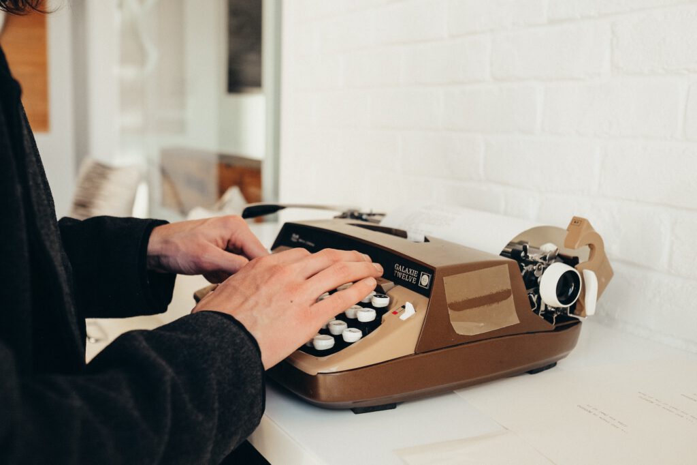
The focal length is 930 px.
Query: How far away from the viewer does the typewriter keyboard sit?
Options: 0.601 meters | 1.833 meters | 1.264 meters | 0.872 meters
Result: 0.872 meters
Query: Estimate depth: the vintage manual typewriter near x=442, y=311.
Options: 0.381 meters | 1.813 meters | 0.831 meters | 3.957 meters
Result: 0.831 meters
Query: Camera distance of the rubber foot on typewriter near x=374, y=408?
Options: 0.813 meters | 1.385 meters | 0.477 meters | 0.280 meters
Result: 0.813 meters
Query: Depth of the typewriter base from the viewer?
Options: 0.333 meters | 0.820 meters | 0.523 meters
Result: 0.820 meters
